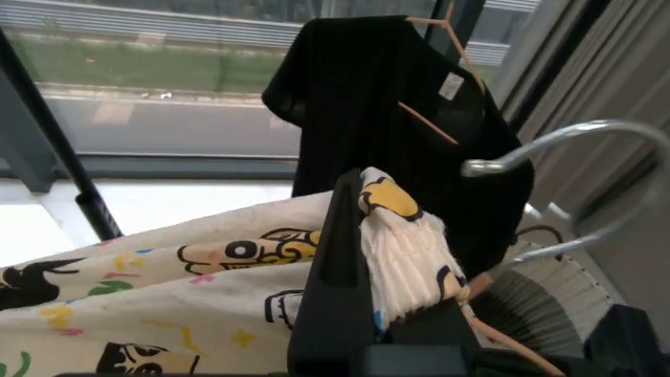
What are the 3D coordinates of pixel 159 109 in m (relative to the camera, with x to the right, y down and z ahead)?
(-0.752, -0.358, 1.481)

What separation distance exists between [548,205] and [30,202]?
234.4 centimetres

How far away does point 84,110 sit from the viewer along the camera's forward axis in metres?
1.447

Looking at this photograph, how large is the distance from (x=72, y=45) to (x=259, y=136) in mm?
770

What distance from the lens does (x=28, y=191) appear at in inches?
57.07

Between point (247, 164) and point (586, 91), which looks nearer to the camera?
point (586, 91)

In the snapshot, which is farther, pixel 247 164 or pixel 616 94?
pixel 247 164

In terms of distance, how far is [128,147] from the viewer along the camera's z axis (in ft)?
5.325

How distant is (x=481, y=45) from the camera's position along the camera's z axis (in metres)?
1.144

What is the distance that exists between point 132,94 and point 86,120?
10.91 inches

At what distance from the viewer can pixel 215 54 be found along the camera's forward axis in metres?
1.321

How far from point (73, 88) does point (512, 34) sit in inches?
65.77

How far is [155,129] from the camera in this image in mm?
1557

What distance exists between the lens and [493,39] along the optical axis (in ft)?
3.708

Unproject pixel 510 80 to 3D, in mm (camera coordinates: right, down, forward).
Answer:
(647, -404, 1231)

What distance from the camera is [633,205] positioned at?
1.526 metres

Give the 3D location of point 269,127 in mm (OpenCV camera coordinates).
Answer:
(-293, -300, 1599)

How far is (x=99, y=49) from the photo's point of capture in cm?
126.1

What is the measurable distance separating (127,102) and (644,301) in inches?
90.32

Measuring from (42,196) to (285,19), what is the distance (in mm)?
1265
